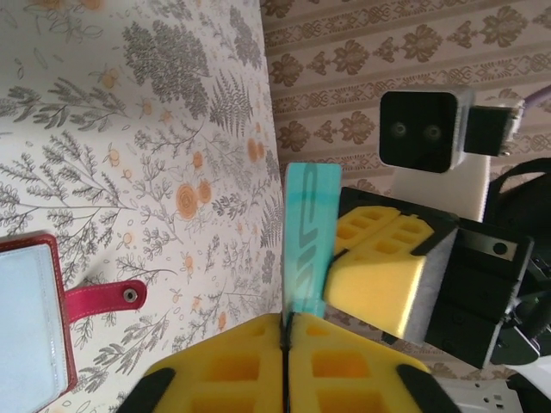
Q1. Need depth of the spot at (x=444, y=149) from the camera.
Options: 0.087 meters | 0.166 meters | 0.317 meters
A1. 0.166 meters

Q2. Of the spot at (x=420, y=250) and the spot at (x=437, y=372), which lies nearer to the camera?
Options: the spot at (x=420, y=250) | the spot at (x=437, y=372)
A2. the spot at (x=420, y=250)

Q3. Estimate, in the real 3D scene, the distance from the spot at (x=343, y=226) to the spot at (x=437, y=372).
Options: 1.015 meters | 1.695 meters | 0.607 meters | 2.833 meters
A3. 0.607 meters

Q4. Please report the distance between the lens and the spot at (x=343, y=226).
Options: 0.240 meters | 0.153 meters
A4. 0.153 meters

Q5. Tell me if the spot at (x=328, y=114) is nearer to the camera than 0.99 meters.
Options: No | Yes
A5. Yes

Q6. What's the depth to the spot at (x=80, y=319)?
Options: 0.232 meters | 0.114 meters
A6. 0.232 meters

